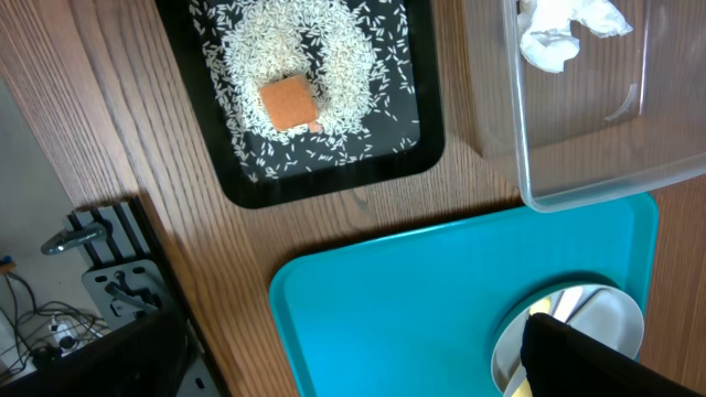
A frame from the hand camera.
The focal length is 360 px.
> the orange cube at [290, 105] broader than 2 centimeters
yes
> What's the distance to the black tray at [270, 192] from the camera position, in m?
0.325 meters
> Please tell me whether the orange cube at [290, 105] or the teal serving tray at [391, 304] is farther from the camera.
the teal serving tray
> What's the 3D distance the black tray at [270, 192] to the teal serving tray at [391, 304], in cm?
18.2 centimeters
